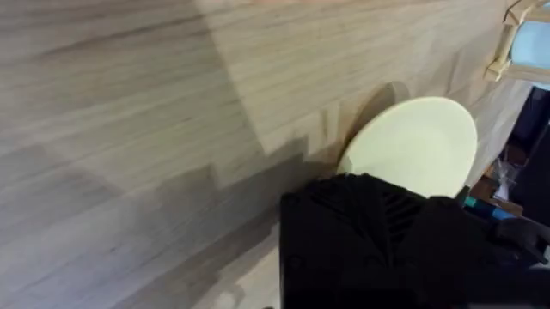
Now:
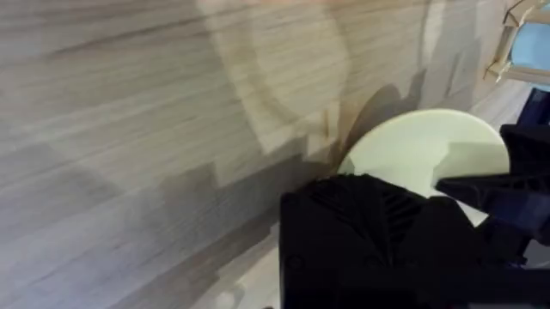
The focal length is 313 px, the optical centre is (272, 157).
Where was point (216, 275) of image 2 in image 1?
[215, 276]
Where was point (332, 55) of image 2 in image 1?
[330, 54]
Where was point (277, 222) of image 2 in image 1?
[277, 223]
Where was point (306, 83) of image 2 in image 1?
[305, 83]
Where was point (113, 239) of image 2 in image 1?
[110, 241]
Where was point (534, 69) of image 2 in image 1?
[534, 68]
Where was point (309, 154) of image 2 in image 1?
[310, 153]
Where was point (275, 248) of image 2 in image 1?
[275, 248]
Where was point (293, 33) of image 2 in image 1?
[291, 33]
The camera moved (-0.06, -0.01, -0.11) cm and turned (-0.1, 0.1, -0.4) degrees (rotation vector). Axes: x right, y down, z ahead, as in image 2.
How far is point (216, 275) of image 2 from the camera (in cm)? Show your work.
Same point in image 1: (215, 276)
Lens distortion: small
Corrected for the turn = (215, 276) rotated by (0.1, -0.1, 0.4) degrees = (214, 275)
Parallax in x = 214 − 216 = -2 px, too small to triangulate
Estimated depth ≈ 15.7 cm
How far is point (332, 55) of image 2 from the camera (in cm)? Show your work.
Same point in image 1: (330, 54)
Lens distortion: small
Corrected for the turn = (330, 54) rotated by (0.1, -0.1, 0.4) degrees = (330, 54)
Parallax in x = 330 − 332 = -2 px, too small to triangulate
Estimated depth ≈ 15.4 cm
